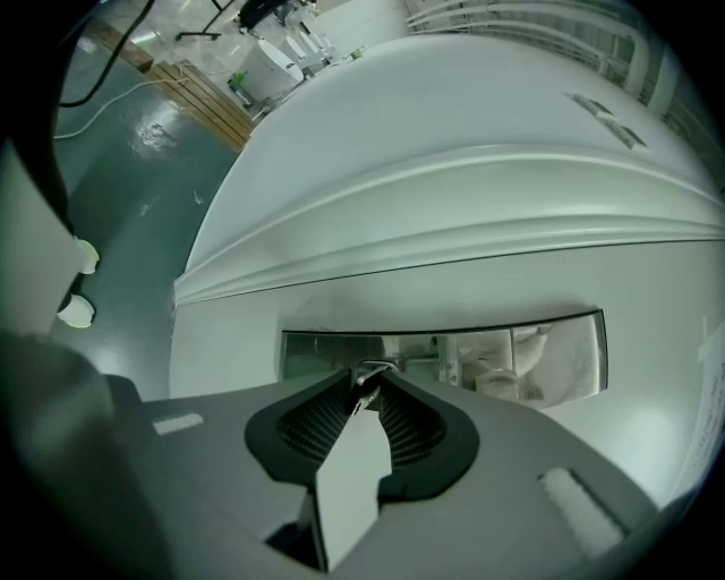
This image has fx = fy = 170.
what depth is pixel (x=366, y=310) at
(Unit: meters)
Close to 0.152 meters.
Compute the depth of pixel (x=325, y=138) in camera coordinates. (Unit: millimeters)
Around 290 millimeters.
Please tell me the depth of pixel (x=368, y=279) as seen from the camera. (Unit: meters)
I'd say 0.160 meters.
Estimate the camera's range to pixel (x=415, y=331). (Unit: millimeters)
Looks like 128 millimeters.
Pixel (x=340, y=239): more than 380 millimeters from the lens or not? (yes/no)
no
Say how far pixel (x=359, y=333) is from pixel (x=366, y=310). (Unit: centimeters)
roughly 2.1 centimeters
